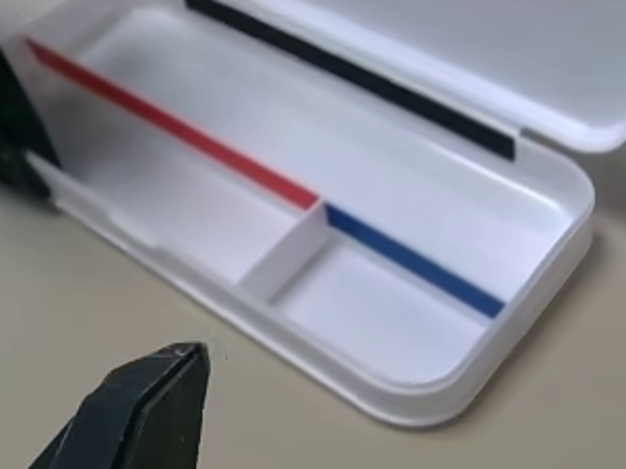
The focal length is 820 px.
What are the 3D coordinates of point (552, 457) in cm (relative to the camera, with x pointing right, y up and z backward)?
(5.3, -4.9, -17.3)

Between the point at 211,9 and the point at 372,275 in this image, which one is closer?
the point at 372,275

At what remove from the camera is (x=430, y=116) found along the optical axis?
25.2 centimetres

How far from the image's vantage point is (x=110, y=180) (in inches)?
9.83

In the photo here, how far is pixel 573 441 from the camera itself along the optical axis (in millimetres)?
175

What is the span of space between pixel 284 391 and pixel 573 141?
0.11 metres

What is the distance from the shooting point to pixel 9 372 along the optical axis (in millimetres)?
203

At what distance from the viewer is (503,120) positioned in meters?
0.24

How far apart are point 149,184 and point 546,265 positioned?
0.12 m

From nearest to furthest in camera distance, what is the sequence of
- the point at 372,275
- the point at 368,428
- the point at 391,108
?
the point at 368,428 < the point at 372,275 < the point at 391,108

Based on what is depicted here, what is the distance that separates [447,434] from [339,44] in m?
0.14

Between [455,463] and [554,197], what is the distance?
0.09 m

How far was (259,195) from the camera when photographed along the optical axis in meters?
0.24

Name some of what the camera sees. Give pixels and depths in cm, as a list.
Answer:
- white pencil case [215, 87]: 27.7 cm

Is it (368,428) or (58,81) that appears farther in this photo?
(58,81)

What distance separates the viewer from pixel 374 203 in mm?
234

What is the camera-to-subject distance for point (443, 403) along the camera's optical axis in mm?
183

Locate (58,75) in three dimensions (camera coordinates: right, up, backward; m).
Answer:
(-0.085, 0.053, -0.288)
